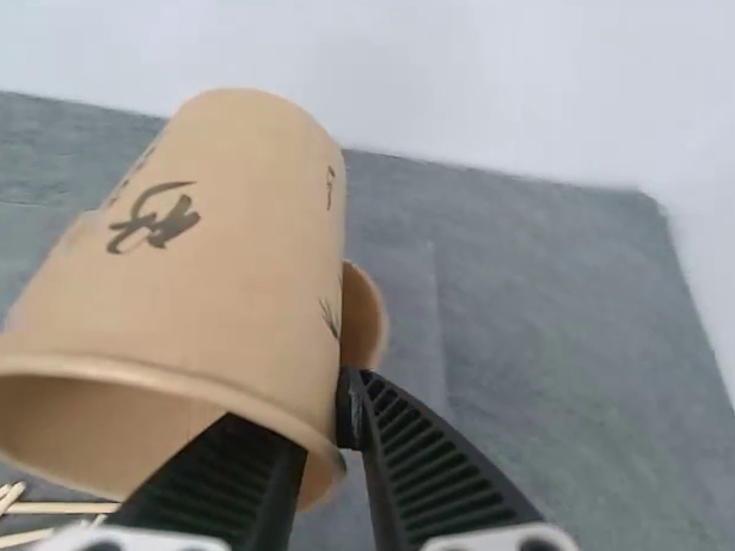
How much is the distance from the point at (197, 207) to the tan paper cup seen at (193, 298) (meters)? 0.026
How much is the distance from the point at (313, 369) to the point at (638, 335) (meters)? 0.457
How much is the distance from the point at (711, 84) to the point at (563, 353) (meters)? 0.265
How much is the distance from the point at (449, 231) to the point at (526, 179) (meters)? 0.115
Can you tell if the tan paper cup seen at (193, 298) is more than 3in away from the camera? yes
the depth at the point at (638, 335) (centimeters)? 48.9
